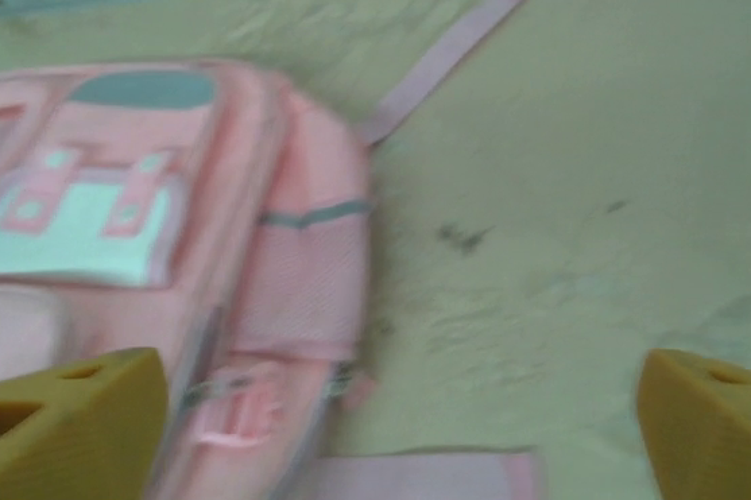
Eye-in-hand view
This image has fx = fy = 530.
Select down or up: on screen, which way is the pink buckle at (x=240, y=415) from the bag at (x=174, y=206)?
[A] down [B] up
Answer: [A] down
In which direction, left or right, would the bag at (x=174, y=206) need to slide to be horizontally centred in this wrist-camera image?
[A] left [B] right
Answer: [B] right
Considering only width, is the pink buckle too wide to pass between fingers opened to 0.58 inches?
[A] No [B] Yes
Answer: [B] Yes
